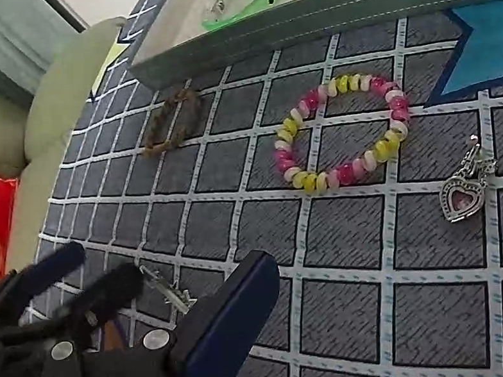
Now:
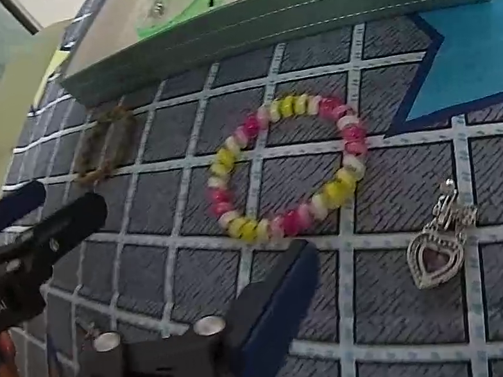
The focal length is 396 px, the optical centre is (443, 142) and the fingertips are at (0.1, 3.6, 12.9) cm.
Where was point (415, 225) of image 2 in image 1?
[446, 175]
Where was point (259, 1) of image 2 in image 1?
[315, 0]
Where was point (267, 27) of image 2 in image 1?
[322, 21]
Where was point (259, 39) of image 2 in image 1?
[316, 31]
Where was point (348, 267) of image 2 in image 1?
[392, 207]
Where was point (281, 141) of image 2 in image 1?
[338, 112]
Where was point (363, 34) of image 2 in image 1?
[406, 27]
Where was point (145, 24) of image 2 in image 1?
[209, 18]
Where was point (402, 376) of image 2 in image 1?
[431, 295]
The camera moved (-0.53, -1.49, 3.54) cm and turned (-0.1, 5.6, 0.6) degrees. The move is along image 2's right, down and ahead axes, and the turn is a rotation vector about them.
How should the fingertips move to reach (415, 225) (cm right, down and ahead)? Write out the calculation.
In image 1: (446, 175)
Lens distortion: small
Corrected for the turn = (446, 175) rotated by (0.1, -5.6, -0.6) degrees = (408, 175)
Shift in y = 175 - 225 = -50 px
Pixels from centre = 175 - 142 = 33 px
Depth = (focal length * move down - pixels from centre * move ahead) / shift = (396 * (-1.49) - 33 * 3.54) / (-50) = (-590.04 - 116.82) / (-50) = -706.86 / (-50) = 14.1 cm
Right of the camera = (x - centre x) * depth / focal length = (415 - 443) * 14.1 / 396 = -1.0 cm
Down from the camera = (y - centre y) * depth / focal length = (225 - 142) * 14.1 / 396 = 3.0 cm
Offset = (right, down, depth) - fingertips = (-1.0, 3.0, 14.1) - (0.1, 3.6, 12.9) = (-1.1, -0.6, 1.2) cm
Between the fingers? maybe
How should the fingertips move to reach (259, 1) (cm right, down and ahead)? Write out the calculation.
In image 1: (315, 0)
Lens distortion: too large to triangulate
Depth by eye ≈ 15.7 cm
Right of the camera ≈ -8.3 cm
Down from the camera ≈ -6.4 cm
Offset = (right, down, depth) - fingertips = (-8.3, -6.4, 15.7) - (0.1, 3.6, 12.9) = (-8.4, -10.0, 2.8) cm
Between the fingers? no
